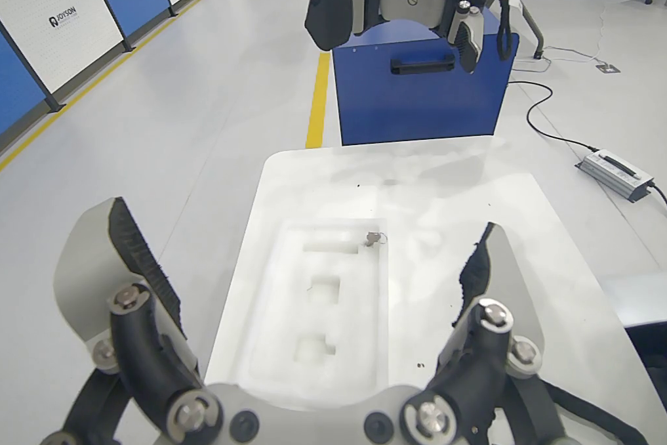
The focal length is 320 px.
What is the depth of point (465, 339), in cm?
7.9
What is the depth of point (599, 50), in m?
2.227
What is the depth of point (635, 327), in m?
0.619
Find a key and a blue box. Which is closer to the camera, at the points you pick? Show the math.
Key: pixel (371, 241), depth ≈ 54.7 cm
Blue box: pixel (418, 96), depth ≈ 76.4 cm
Compare the depths: 54.7 < 76.4
Answer: key
